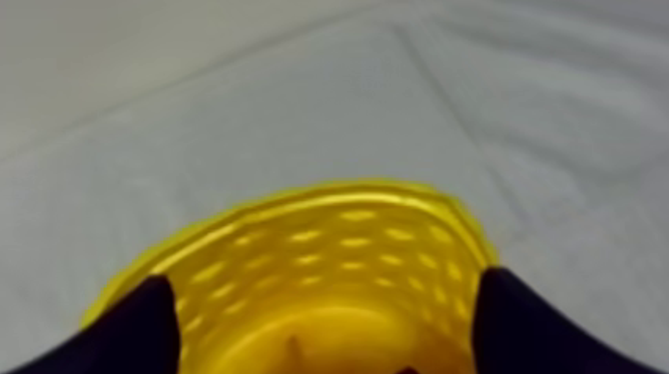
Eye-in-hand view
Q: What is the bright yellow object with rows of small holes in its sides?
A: It is a plastic basket.
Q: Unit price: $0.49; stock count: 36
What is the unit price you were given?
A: $0.49
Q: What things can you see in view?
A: A yellow basket, a pale surface and two dark gripper fingers.
Q: What's the camera depth reading for the yellow lattice basket seen at (277, 250)? A rough figure will do.
A: 29 centimetres
Q: Depth of the spot at pixel (291, 29) from the viewer? A rough figure will do.
A: 44 centimetres
Q: Tell me how far into the scene the spot at pixel (570, 24) sits, measured from the camera. A rough figure will do.
A: 43 centimetres
Q: If I'm looking through this camera, how far away is the spot at pixel (55, 186)? A rough figure will do.
A: 40 centimetres
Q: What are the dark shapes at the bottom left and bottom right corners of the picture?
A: They appear to be the fingers of your gripper.
